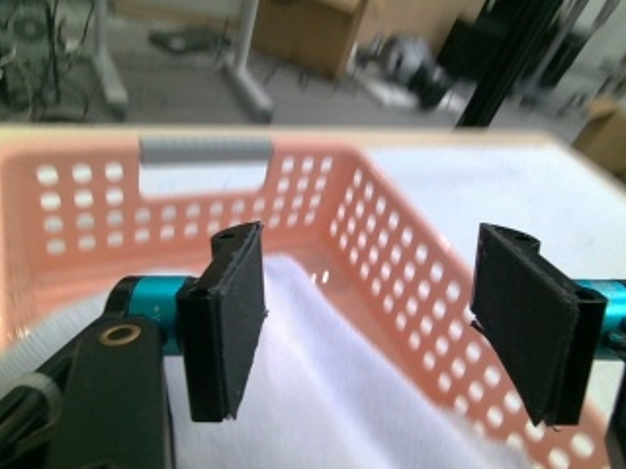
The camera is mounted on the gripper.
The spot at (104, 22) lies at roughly 1.596 meters from the camera.
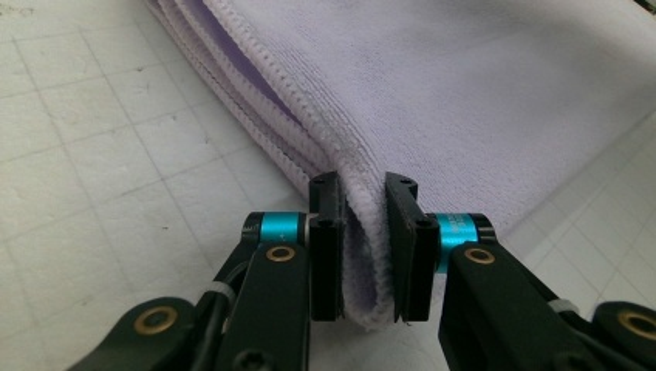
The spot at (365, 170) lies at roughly 0.091 meters from the camera.
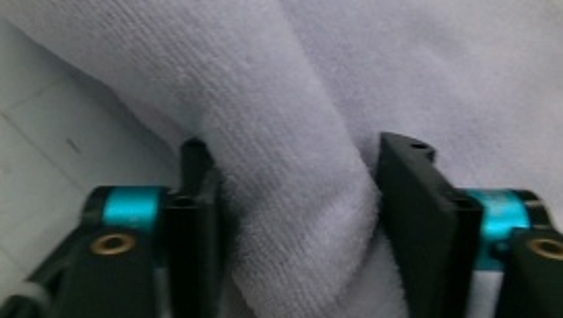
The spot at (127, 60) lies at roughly 0.079 meters from the camera.
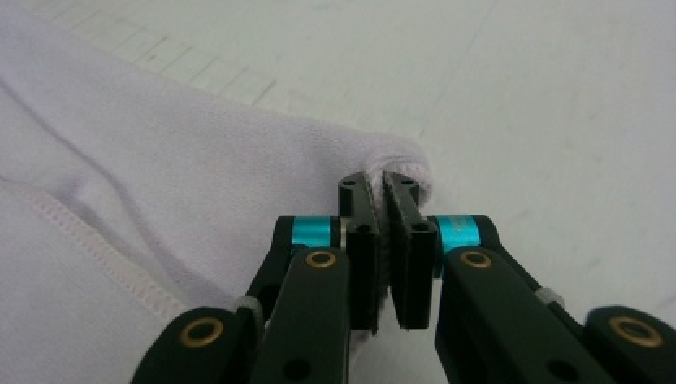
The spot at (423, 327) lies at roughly 0.082 meters from the camera.
